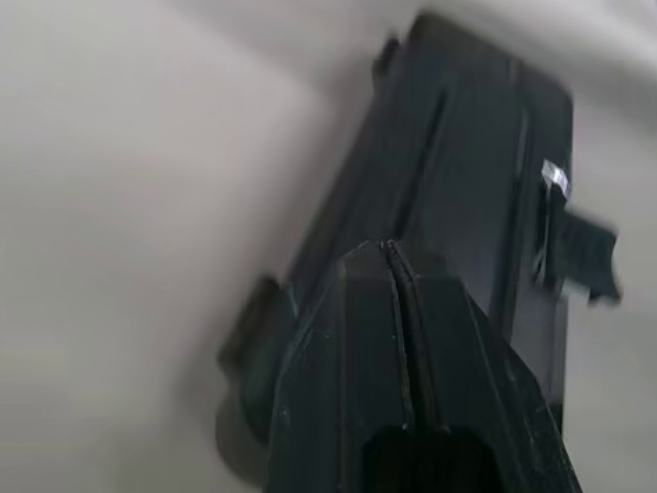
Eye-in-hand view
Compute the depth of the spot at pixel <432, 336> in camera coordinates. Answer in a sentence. Along the camera's viewing axis, the spot at pixel <432, 336> is 6.5 cm out.
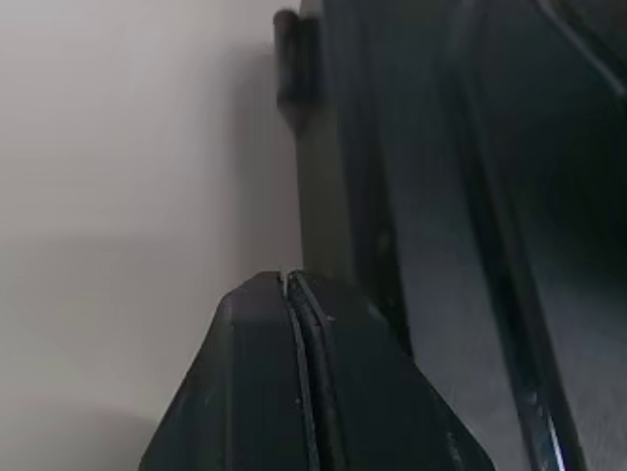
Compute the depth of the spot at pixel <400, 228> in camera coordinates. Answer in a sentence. Along the camera's viewing axis, the spot at pixel <400, 228> is 10.9 cm out.
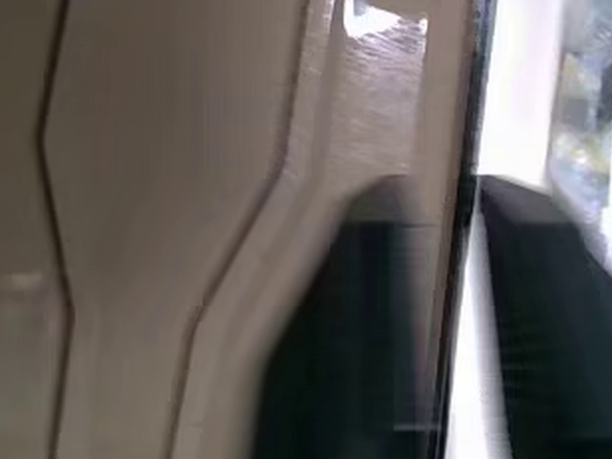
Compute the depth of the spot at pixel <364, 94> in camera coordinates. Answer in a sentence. Along the camera's viewing axis, the spot at pixel <364, 94> is 11.9 cm out.
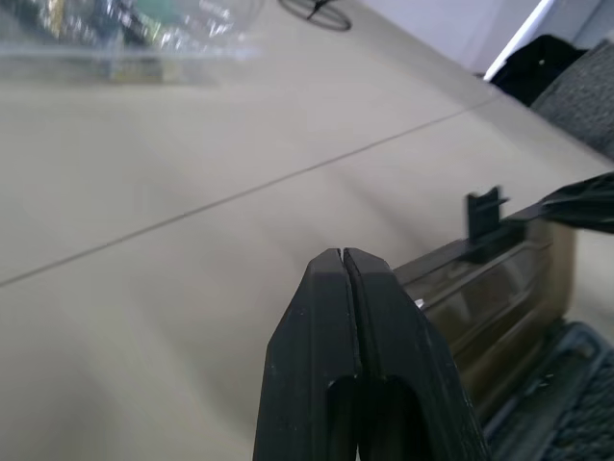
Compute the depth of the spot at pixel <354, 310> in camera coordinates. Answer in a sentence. Along the camera's viewing axis, the spot at pixel <354, 310> is 6.8 cm out.
